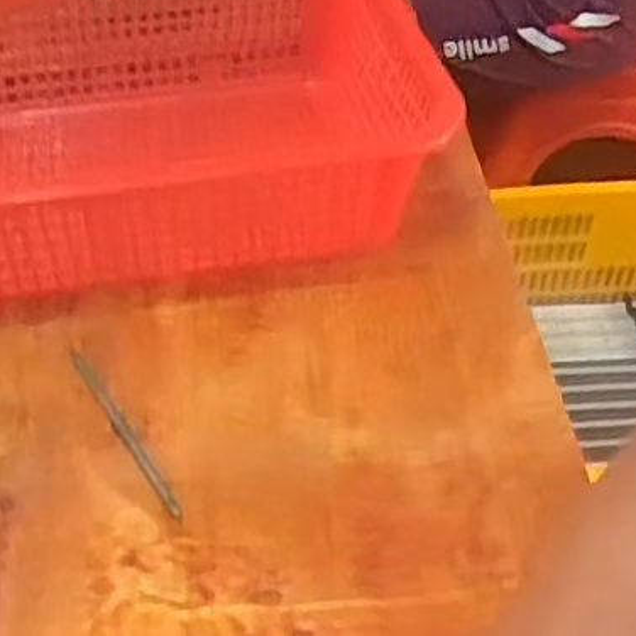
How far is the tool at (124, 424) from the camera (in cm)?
45.3
